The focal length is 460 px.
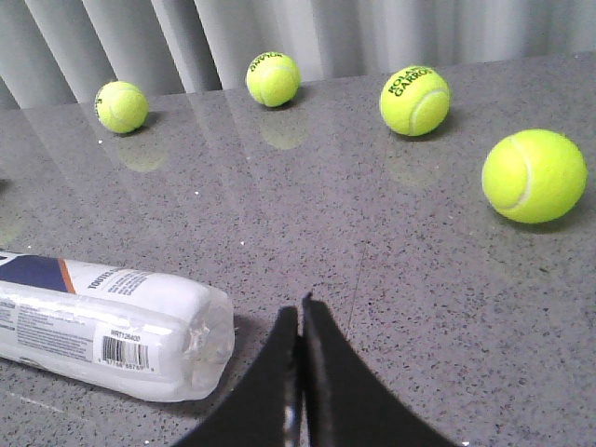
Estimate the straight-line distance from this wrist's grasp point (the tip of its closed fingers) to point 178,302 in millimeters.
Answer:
164

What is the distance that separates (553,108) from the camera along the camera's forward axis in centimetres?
46.2

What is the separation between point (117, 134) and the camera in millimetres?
638

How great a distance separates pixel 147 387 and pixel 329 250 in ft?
0.555

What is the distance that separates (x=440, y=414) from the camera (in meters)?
0.248

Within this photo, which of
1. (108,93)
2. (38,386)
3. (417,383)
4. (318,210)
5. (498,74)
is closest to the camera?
(417,383)

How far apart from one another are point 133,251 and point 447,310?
0.903 ft

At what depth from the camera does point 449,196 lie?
38.8cm

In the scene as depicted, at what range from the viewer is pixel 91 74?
0.760 metres

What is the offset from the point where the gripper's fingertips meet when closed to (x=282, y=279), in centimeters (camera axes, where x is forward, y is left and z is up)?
(23.4, 1.3, -1.9)

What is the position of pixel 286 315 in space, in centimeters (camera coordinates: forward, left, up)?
(10.5, 0.2, -2.4)

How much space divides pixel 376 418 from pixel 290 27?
0.629 m

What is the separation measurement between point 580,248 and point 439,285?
100mm

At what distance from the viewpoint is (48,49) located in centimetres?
76.3

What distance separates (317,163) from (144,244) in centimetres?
18.7

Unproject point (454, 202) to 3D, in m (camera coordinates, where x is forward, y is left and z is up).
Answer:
(0.380, -0.132, 0.008)

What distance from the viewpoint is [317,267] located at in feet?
1.161

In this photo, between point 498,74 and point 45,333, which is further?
point 498,74

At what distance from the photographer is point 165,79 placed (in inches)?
28.97

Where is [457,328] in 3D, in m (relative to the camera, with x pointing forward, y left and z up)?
(0.287, -0.101, -0.072)

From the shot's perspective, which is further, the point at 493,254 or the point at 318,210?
the point at 318,210

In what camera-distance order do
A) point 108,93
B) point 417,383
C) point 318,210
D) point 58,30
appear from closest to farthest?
point 417,383, point 318,210, point 108,93, point 58,30

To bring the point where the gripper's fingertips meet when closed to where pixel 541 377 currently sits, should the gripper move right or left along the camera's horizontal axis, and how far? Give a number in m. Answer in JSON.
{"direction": "right", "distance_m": 0.132}

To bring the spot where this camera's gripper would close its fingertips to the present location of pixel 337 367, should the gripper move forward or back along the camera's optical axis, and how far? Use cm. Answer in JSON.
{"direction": "back", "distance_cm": 3.4}

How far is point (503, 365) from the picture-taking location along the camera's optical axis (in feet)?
0.861

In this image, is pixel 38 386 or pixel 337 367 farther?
pixel 38 386

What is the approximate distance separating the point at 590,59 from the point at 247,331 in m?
0.495
